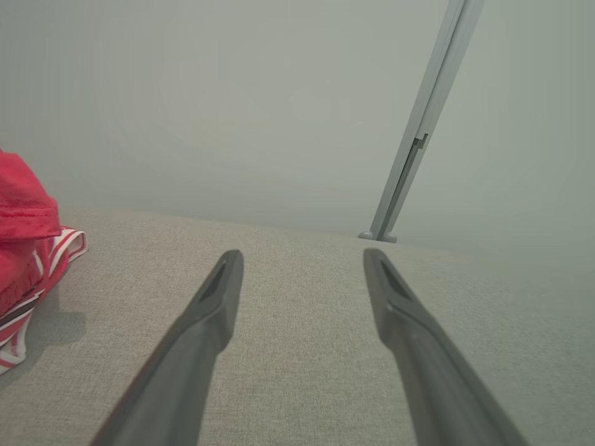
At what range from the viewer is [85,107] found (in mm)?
610

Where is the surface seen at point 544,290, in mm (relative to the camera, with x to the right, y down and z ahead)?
(388, 106, 447)

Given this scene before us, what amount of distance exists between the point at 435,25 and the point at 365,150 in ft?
0.891

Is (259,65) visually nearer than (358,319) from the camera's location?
No

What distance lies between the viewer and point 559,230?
0.839m

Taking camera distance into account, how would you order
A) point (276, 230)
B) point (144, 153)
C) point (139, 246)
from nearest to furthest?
1. point (139, 246)
2. point (276, 230)
3. point (144, 153)

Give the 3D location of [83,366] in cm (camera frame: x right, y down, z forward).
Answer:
(-15.1, 10.1, 21.1)

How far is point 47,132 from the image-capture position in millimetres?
623

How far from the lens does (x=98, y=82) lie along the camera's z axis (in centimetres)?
59.2

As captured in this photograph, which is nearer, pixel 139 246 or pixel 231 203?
pixel 139 246

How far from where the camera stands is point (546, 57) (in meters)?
0.629

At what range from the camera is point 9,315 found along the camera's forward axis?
7.97 inches

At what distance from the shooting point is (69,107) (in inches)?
23.87

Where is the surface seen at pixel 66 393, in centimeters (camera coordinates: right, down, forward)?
(-15.2, 11.1, 19.4)

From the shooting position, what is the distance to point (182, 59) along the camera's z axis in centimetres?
58.7

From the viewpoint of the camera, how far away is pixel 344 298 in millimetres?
324

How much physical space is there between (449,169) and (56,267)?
0.771 meters

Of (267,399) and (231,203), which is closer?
(267,399)

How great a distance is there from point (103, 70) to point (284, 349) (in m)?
0.623

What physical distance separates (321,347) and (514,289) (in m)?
0.341

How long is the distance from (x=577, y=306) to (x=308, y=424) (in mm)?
476

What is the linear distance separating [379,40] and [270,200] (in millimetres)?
400

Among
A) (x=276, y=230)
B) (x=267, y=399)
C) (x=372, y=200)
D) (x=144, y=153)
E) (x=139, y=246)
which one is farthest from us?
(x=372, y=200)
